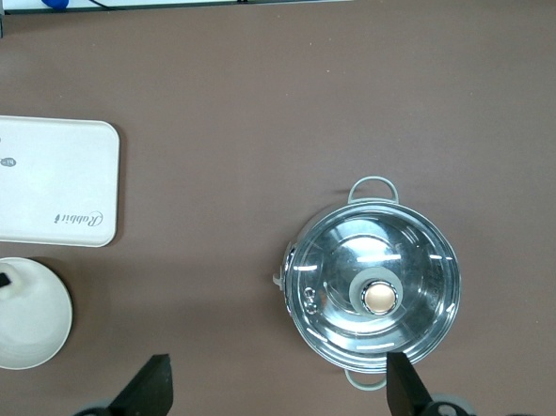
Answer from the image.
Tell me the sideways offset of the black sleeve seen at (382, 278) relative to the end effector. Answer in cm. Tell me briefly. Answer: I'd need a view that shows the black sleeve, and this one doesn't.
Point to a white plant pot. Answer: I can't tell, because I don't see any white plant pot.
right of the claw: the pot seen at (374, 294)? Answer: yes
